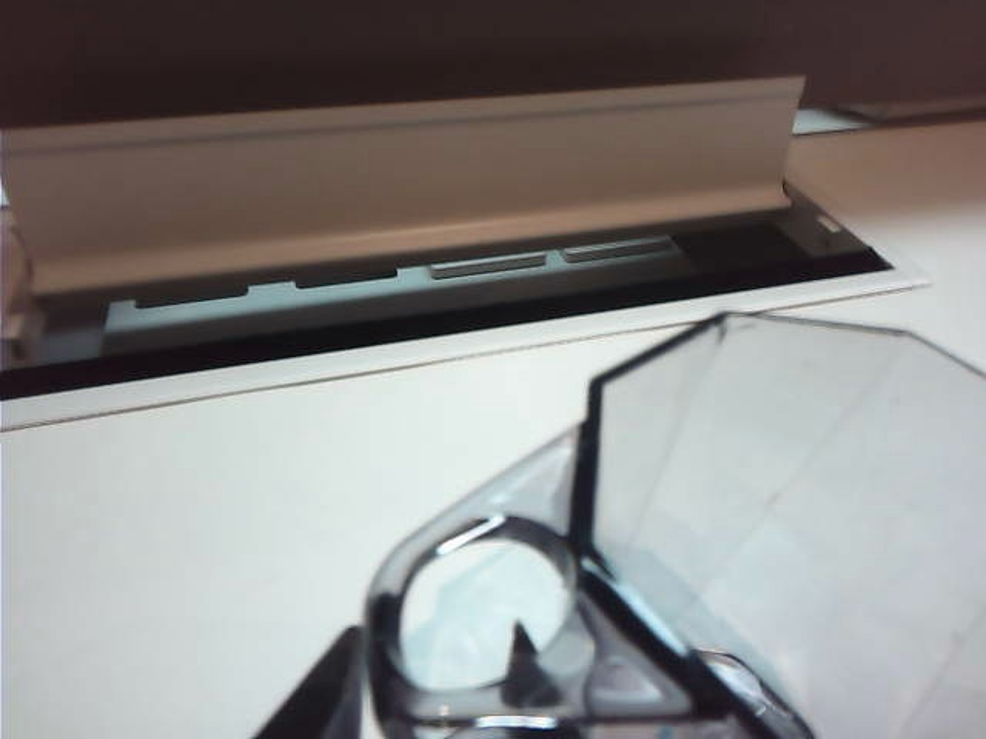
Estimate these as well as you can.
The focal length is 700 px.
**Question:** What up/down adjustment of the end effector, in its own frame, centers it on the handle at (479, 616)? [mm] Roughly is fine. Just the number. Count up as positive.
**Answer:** -69

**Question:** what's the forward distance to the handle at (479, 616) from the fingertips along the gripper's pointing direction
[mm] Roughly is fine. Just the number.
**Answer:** 68

